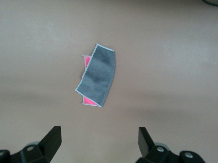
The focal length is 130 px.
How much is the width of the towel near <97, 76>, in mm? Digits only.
126
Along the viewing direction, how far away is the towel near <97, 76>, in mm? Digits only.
565
